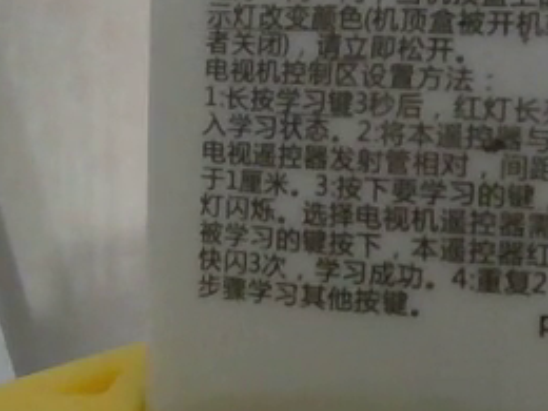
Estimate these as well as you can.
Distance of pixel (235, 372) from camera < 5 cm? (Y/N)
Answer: N
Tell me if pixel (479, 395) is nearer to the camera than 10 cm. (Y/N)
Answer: Y
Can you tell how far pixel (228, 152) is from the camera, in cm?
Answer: 7.3 cm
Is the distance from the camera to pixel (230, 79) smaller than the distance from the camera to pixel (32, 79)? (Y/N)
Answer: Y
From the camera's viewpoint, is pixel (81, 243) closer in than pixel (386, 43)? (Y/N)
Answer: N
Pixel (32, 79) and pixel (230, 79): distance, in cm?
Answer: 66.3 cm
